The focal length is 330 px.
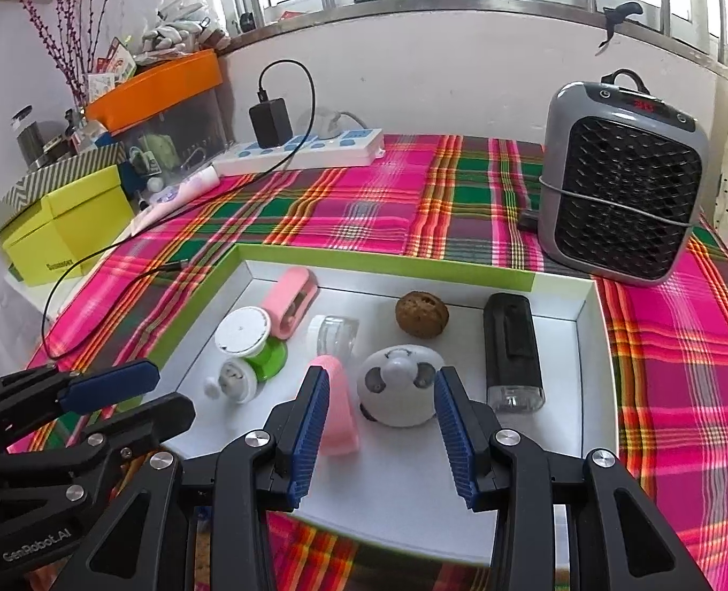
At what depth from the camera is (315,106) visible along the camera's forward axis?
514 mm

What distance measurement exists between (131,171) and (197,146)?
0.480ft

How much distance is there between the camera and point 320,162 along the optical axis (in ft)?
1.267

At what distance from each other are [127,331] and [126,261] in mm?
139

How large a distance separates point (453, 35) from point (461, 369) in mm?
474

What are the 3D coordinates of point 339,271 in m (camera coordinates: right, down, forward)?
(-0.016, -0.015, 0.212)

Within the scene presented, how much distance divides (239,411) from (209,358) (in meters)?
0.050

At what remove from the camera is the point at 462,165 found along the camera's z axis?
34.6 centimetres

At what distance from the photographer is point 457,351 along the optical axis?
177 millimetres

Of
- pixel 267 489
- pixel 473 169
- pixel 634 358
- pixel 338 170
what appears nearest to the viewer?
pixel 267 489

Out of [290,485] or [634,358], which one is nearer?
[290,485]

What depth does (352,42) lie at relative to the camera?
414 mm

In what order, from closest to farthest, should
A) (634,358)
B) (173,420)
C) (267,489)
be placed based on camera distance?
(267,489) < (173,420) < (634,358)

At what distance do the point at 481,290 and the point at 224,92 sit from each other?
0.636 meters

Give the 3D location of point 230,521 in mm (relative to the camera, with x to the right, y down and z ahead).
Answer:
(-27, 45, 50)

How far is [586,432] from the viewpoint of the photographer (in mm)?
123

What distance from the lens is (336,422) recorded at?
137 millimetres

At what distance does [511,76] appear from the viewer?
376 mm

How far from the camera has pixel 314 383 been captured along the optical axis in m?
0.105

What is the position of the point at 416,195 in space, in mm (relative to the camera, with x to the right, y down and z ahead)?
(51, -98, 307)

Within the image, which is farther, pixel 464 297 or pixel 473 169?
pixel 473 169

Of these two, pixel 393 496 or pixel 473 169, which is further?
pixel 473 169

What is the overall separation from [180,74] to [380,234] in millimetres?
454
